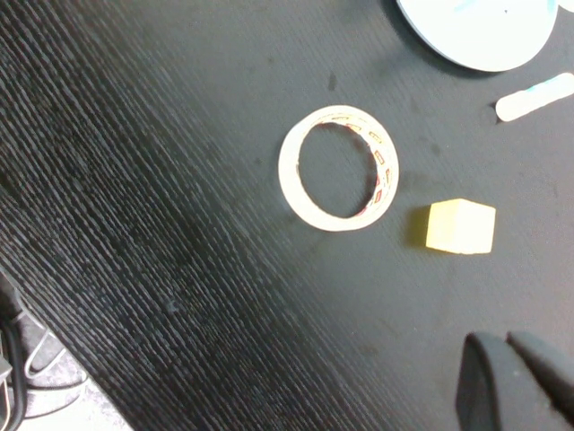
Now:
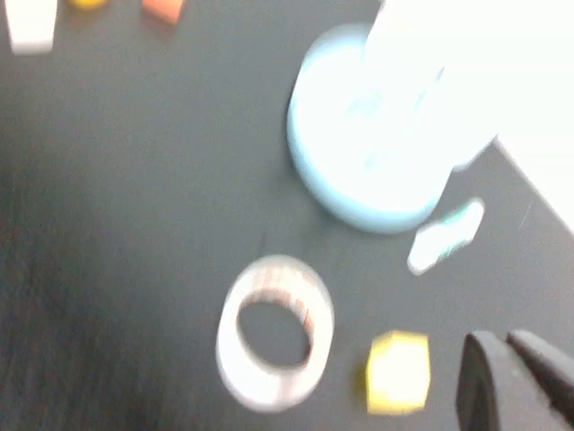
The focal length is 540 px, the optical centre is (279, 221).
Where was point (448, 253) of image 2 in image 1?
[541, 110]
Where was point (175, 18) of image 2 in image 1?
out of view
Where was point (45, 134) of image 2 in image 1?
out of view
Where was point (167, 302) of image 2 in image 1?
[227, 127]
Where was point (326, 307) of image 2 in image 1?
[397, 156]
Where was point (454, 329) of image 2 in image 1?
[530, 195]
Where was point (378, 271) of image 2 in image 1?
[460, 121]
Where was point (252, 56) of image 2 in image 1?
out of view
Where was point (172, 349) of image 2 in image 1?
[229, 179]
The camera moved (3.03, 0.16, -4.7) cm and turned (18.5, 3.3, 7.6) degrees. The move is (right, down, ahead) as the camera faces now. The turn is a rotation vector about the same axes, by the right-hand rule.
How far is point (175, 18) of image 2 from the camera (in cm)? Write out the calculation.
Same point in image 1: out of view, so can't triangulate
Depth ≈ 57.7 cm
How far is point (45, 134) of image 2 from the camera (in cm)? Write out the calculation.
Same point in image 1: out of view, so can't triangulate
Depth ≈ 47.3 cm
